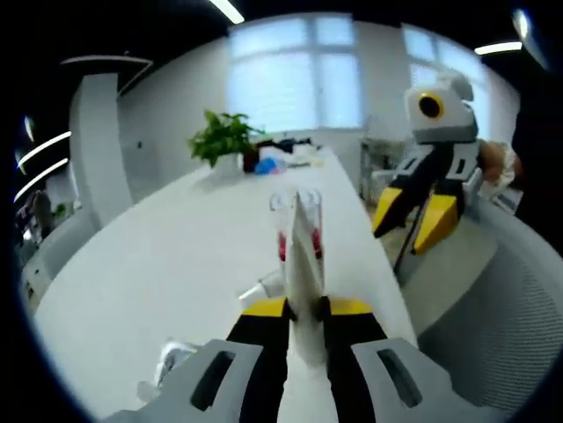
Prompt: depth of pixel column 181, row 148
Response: 209.3 centimetres

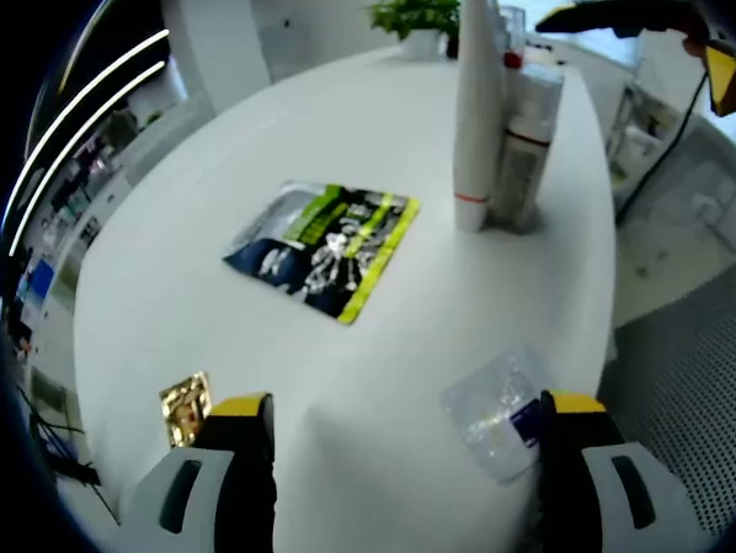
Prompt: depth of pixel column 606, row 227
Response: 15.9 centimetres

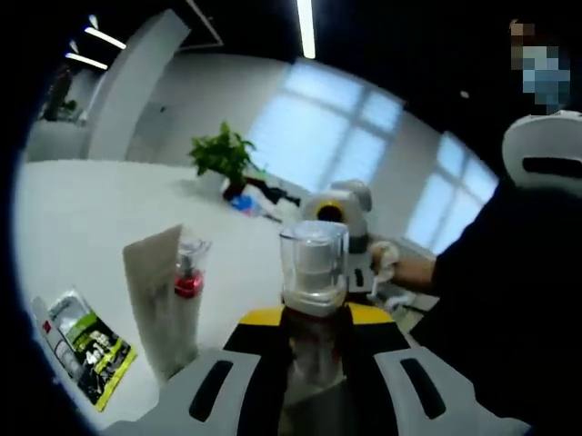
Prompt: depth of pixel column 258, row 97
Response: 205.1 centimetres

